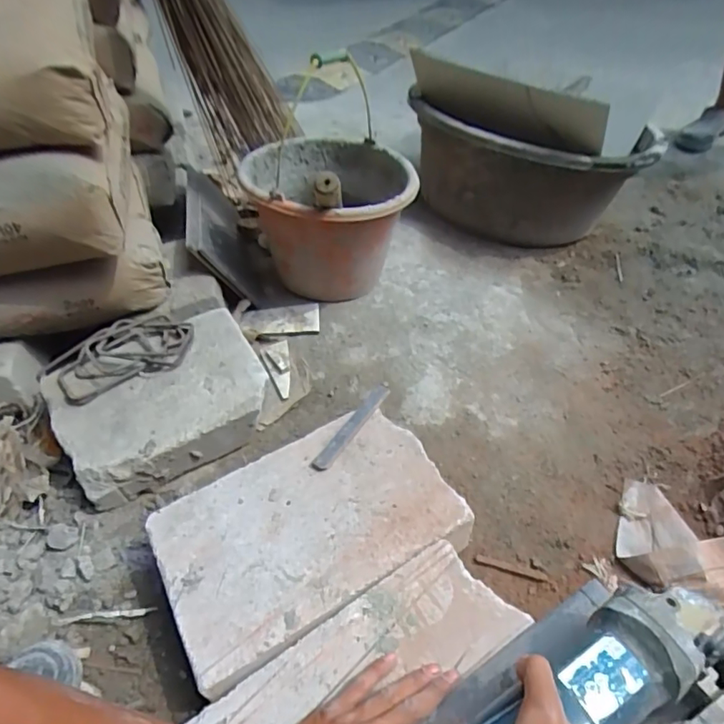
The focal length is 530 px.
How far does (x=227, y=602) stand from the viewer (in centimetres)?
51.1

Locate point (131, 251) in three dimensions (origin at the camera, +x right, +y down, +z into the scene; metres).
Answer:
(-0.323, -0.155, 0.739)

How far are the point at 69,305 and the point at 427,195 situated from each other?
0.742m

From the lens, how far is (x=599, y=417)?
2.565ft

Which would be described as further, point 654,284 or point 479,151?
point 654,284

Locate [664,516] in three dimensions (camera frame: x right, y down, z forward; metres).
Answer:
(0.357, 0.182, 0.620)

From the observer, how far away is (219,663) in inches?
18.55

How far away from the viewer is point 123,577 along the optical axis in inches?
23.79

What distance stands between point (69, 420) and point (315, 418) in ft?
1.024

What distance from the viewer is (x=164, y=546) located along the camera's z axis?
0.552 metres

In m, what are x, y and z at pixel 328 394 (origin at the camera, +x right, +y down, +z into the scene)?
(-0.049, 0.048, 0.769)

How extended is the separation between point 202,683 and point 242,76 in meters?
0.856

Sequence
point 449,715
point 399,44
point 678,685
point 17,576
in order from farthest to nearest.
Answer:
1. point 399,44
2. point 17,576
3. point 449,715
4. point 678,685

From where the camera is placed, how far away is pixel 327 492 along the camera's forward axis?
0.585 metres

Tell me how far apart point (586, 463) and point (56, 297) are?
738 mm

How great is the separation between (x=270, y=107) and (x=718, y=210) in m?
1.125

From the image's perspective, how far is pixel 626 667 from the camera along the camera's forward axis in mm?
379

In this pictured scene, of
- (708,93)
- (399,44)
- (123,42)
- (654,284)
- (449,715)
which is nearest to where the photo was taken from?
(449,715)

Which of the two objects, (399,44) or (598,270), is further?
(399,44)

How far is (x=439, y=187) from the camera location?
1097mm

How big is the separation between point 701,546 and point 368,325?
0.531 m

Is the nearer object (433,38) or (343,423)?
(343,423)

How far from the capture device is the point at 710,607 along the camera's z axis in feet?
1.354
